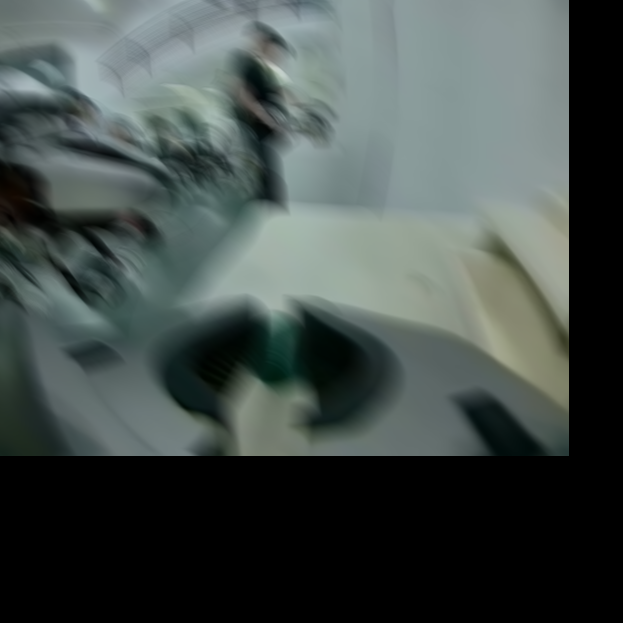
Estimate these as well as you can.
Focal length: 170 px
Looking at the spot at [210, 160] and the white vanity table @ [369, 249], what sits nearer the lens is the white vanity table @ [369, 249].
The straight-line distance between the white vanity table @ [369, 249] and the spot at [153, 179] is 24 cm.
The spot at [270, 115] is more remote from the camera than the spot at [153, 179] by 91 cm.
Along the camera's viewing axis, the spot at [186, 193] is 239 cm out.
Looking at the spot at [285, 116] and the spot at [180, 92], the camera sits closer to the spot at [285, 116].
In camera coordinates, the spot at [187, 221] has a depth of 176 cm.
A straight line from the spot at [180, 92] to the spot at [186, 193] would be 413 cm long.
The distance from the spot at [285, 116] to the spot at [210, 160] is 135 cm.
